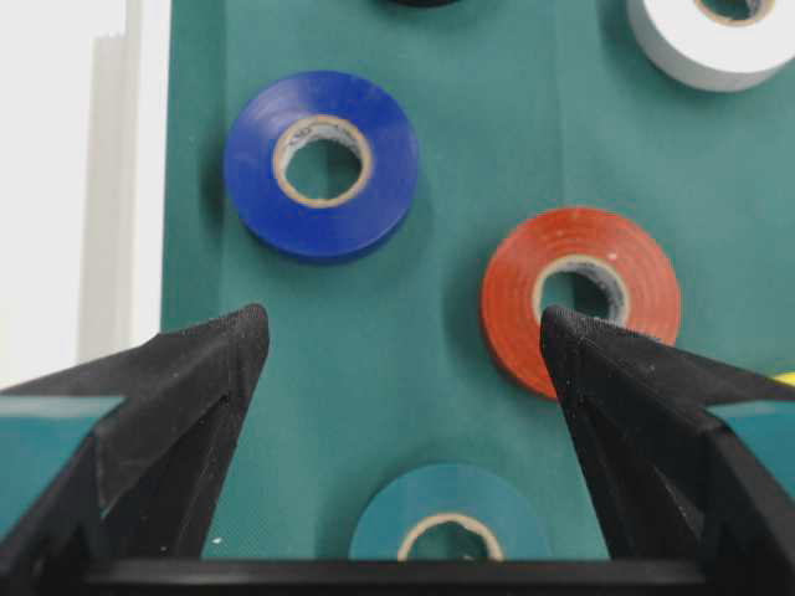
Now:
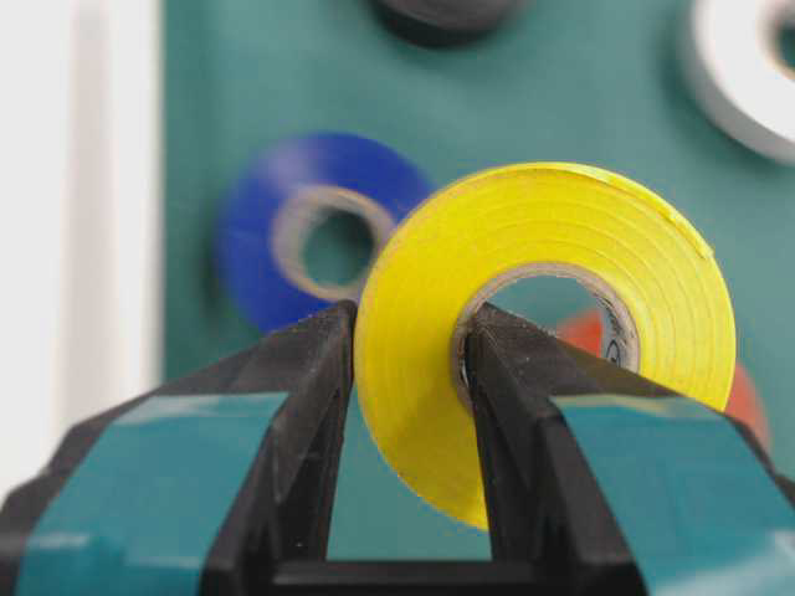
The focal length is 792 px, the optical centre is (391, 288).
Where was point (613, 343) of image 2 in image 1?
moved
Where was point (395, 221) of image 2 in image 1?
[377, 145]
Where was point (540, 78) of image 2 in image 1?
[506, 31]
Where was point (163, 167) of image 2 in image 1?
[178, 101]
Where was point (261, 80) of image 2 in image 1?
[264, 29]
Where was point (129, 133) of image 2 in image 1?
[152, 61]
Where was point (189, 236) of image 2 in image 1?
[200, 160]
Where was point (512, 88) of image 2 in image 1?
[481, 39]
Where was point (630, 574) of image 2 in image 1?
on the gripper
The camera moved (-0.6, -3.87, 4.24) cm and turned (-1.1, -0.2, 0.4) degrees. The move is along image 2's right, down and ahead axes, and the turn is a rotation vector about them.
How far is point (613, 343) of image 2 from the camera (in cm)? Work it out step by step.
Same point in image 1: it moved, so can't triangulate
Depth ≈ 13.3 cm
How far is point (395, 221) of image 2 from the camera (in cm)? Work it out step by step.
Same point in image 1: (377, 145)
Lens distortion: small
Corrected for the turn = (377, 145) rotated by (1.1, 0.2, -0.4) degrees = (379, 129)
Shift in y = 129 - 221 = -92 px
Pixels from centre = 129 - 288 = -159 px
Depth = (focal length × move down - pixels from centre × move ahead) / shift = (792 × (-3.87) - (-159) × 4.24) / (-92) = (-3065.04 - (-674.16)) / (-92) = -2390.88 / (-92) = 26.0 cm
